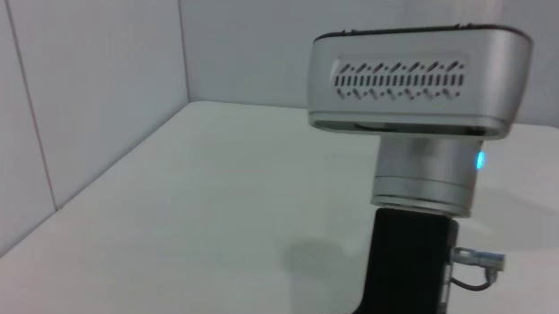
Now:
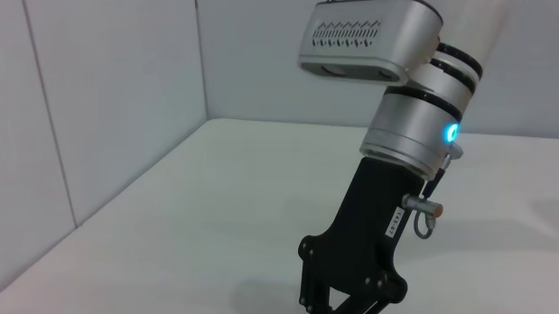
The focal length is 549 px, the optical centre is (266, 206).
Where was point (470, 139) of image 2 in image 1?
hidden
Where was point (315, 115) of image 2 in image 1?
[296, 98]
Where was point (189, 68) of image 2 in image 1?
[169, 48]
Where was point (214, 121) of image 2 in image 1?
[196, 104]
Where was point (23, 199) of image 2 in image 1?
[1, 181]
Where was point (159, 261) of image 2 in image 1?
[139, 243]
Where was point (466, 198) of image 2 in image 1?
hidden
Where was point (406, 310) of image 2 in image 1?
hidden
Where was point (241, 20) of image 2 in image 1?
[222, 0]
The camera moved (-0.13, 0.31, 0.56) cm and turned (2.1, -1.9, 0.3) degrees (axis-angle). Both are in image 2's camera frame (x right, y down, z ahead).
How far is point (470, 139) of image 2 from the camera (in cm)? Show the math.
In image 1: hidden, so can't triangulate
Depth by eye ≈ 85.3 cm
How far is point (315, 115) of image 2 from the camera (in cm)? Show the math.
In image 1: (296, 98)
Lens distortion: small
With the camera's turn undone = (296, 98) rotated by (-2.1, 1.9, -0.3) degrees = (314, 118)
Disparity in y = 118 − 115 = 3 px, too small to triangulate
Depth by eye ≈ 90.6 cm
